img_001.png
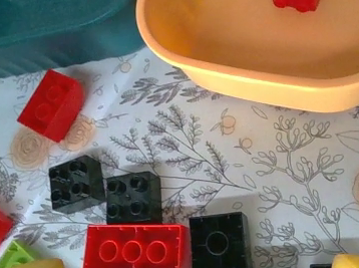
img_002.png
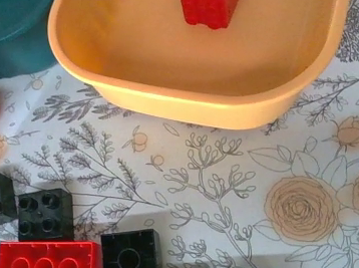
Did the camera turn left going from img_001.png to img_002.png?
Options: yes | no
no
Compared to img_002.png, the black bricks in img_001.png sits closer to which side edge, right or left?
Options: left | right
right
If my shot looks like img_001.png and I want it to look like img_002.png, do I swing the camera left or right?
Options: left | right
right
